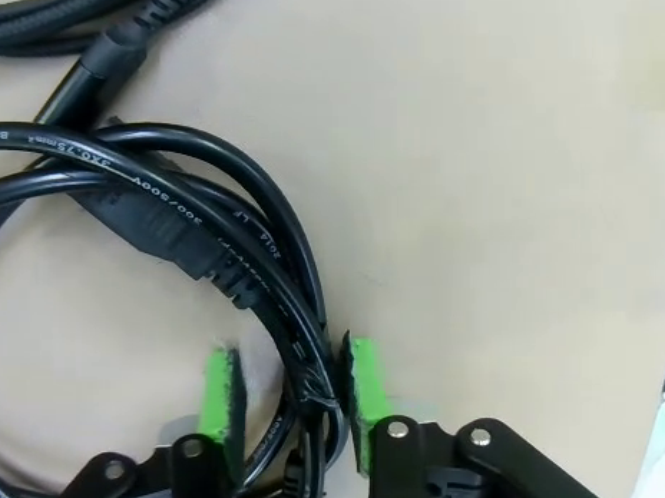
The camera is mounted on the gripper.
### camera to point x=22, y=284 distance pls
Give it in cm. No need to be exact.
Around 14 cm.

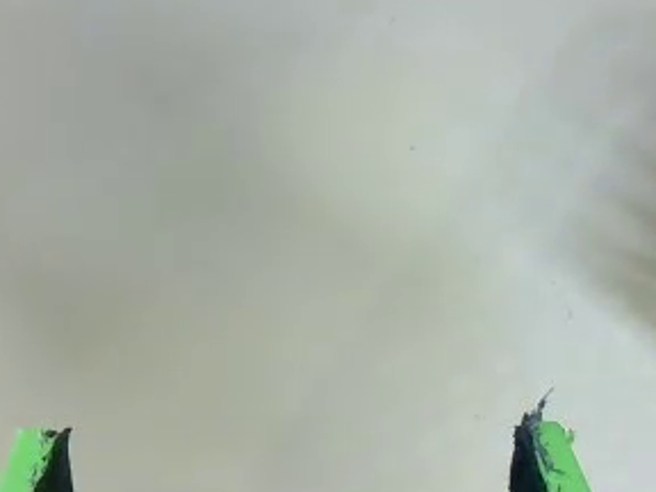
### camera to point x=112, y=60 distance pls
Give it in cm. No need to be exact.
Around 28 cm.

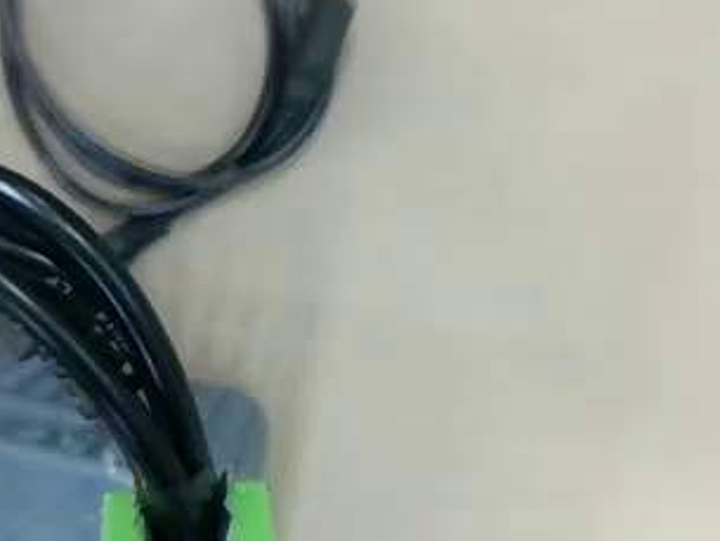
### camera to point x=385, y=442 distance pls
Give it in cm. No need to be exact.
Around 39 cm.

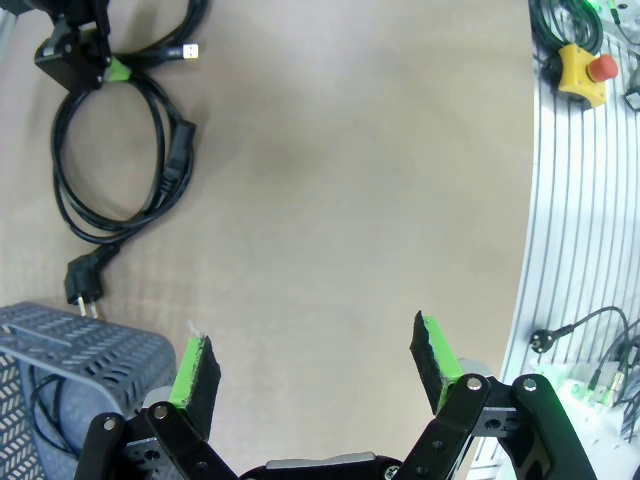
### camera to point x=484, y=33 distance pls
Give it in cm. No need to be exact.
Around 29 cm.

